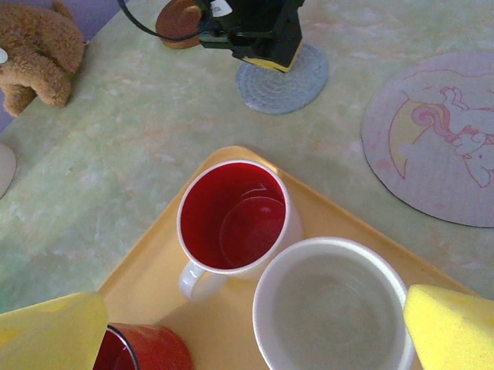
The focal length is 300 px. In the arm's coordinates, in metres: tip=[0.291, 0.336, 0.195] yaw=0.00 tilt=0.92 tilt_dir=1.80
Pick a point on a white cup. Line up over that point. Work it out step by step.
White cup: at (332, 308)
Where the gripper would land: (316, 318)
Offset right in the image ≈ 0.013 m
Offset up in the image ≈ 0.007 m
Image right, in the arm's axes = (cos(yaw), sin(yaw)) = (cos(0.00), sin(0.00)) = (1.000, 0.000)
Image up, in the arm's axes = (-sin(yaw), cos(yaw)) = (0.000, 1.000)
Move = offset right · image right + offset up · image up = 0.013 · (1.000, 0.000) + 0.007 · (0.000, 1.000) = (0.013, 0.007) m
Target = tip + move = (0.291, 0.336) + (0.013, 0.007) = (0.304, 0.343) m
Distance to move = √(0.013² + 0.007²) = 0.015 m
Lined up before moving (within 0.02 m)? 0.015 < 0.02, so yes
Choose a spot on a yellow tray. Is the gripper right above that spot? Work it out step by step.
Yellow tray: at (139, 270)
Where the gripper would land: (316, 318)
Offset right in the image ≈ -0.175 m
Offset up in the image ≈ 0.050 m
Image right, in the arm's axes = (cos(yaw), sin(yaw)) = (cos(0.00), sin(0.00)) = (1.000, 0.000)
Image up, in the arm's axes = (-sin(yaw), cos(yaw)) = (0.000, 1.000)
Move = offset right · image right + offset up · image up = -0.175 · (1.000, 0.000) + 0.050 · (0.000, 1.000) = (-0.175, 0.050) m
Target = tip + move = (0.291, 0.336) + (-0.175, 0.050) = (0.116, 0.386) m
Distance to move = √((-0.175)² + 0.050²) = 0.182 m
Lined up (within 0.02 m)? 0.182 ≥ 0.02, so no
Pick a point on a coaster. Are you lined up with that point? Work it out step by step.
Coaster: at (285, 81)
Where the gripper would land: (316, 318)
Offset right in the image ≈ -0.007 m
Offset up in the image ≈ 0.251 m
Image right, in the arm's axes = (cos(yaw), sin(yaw)) = (cos(0.00), sin(0.00)) = (1.000, 0.000)
Image up, in the arm's axes = (-sin(yaw), cos(yaw)) = (0.000, 1.000)
Move = offset right · image right + offset up · image up = -0.007 · (1.000, 0.000) + 0.251 · (0.000, 1.000) = (-0.007, 0.251) m
Target = tip + move = (0.291, 0.336) + (-0.007, 0.251) = (0.284, 0.587) m
Distance to move = √((-0.007)² + 0.251²) = 0.251 m
Lined up (within 0.02 m)? 0.251 ≥ 0.02, so no
